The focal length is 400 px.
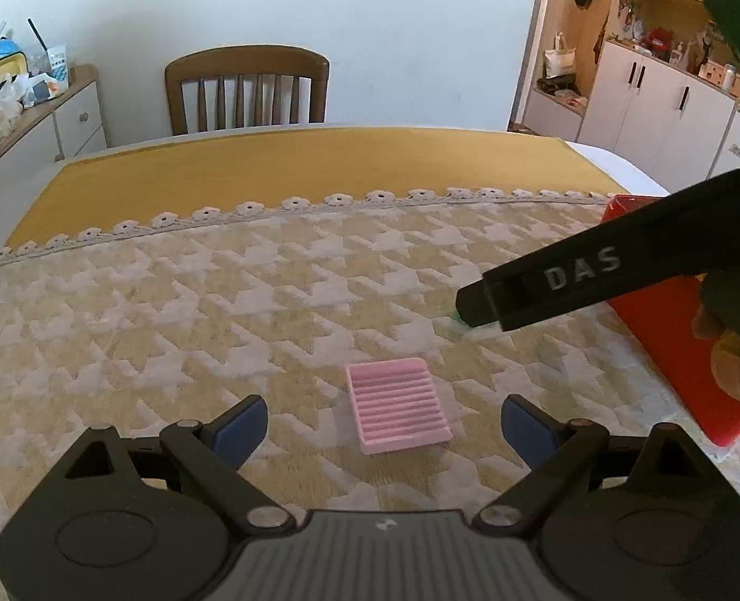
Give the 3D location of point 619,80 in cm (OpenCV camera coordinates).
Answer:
(147.1, -132.8, 176.0)

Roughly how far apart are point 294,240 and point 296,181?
0.089 meters

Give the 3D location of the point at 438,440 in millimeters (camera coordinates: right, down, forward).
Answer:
(29, 60, 163)

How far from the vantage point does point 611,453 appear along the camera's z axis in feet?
0.260

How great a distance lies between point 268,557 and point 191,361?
16.0 centimetres

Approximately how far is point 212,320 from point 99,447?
0.138 meters

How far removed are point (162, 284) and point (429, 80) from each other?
3.620 feet

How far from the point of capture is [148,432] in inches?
6.17

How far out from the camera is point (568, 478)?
0.068m

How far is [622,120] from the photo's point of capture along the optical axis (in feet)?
6.029

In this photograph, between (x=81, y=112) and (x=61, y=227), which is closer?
(x=61, y=227)

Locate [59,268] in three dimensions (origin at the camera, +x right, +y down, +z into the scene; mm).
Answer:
(-232, -25, 230)

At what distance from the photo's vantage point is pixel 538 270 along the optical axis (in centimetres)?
12.1

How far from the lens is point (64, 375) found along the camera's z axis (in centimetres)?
17.0

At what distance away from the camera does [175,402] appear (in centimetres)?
17.1

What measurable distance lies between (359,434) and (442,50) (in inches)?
46.38

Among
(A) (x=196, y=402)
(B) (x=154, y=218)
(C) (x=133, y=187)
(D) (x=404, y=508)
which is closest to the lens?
(D) (x=404, y=508)

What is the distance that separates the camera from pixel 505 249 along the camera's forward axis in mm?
282

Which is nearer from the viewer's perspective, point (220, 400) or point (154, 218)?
point (220, 400)

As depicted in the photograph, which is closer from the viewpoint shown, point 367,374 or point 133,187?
point 367,374

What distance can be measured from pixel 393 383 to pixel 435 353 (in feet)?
0.119

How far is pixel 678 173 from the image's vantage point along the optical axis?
1.562m

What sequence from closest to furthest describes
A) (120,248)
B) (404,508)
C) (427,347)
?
1. (404,508)
2. (427,347)
3. (120,248)
